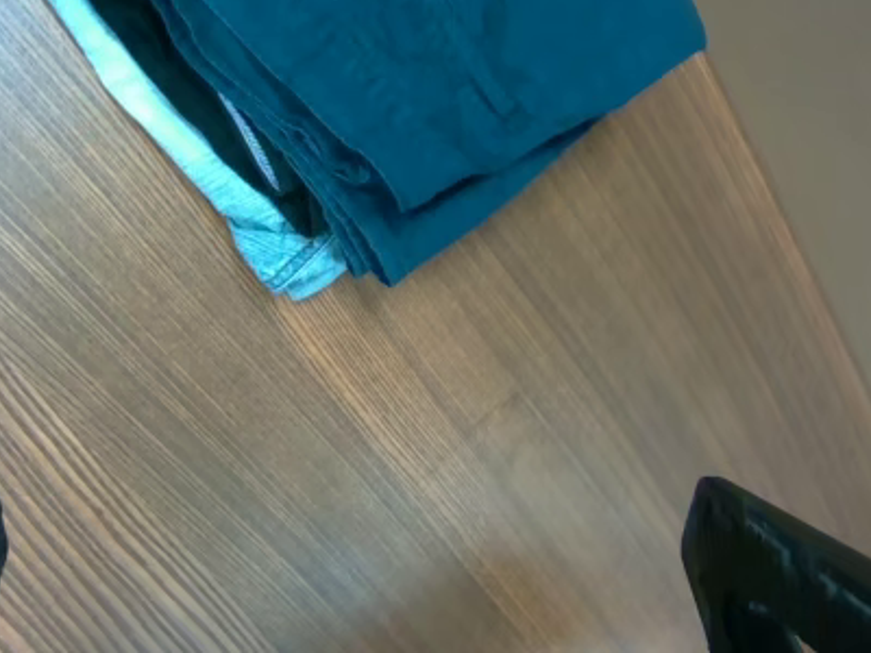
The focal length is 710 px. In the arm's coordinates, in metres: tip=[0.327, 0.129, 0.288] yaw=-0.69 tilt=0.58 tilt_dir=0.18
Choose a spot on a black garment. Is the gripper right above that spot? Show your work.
Black garment: at (123, 7)
Going straight down, the gripper lands at: (124, 311)
Offset right in the picture ≈ -0.005 m
Offset up in the picture ≈ 0.150 m
Picture right, in the arm's axes = (cos(yaw), sin(yaw)) = (cos(-0.69), sin(-0.69)) = (0.771, -0.637)
Picture up, in the arm's axes = (-sin(yaw), cos(yaw)) = (0.637, 0.771)
Move = offset right × picture right + offset up × picture up = -0.005 × (0.771, -0.637) + 0.150 × (0.637, 0.771) = (0.092, 0.119) m
Goal = tip + move = (0.327, 0.129) + (0.092, 0.119) = (0.419, 0.248) m
Length of the move = √(0.092² + 0.119²) = 0.150 m
Lined up (within 0.02 m)? 0.150 ≥ 0.02, so no
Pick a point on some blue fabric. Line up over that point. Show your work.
Blue fabric: at (297, 262)
Going straight down, the gripper lands at: (124, 311)
Offset right in the picture ≈ 0.084 m
Offset up in the picture ≈ 0.028 m
Picture right, in the arm's axes = (cos(yaw), sin(yaw)) = (cos(-0.69), sin(-0.69)) = (0.771, -0.637)
Picture up, in the arm's axes = (-sin(yaw), cos(yaw)) = (0.637, 0.771)
Move = offset right × picture right + offset up × picture up = 0.084 × (0.771, -0.637) + 0.028 × (0.637, 0.771) = (0.083, -0.032) m
Goal = tip + move = (0.327, 0.129) + (0.083, -0.032) = (0.410, 0.097) m
Length of the move = √(0.083² + (-0.032)²) = 0.089 m
Already lined up (within 0.02 m)? 0.089 ≥ 0.02, so no
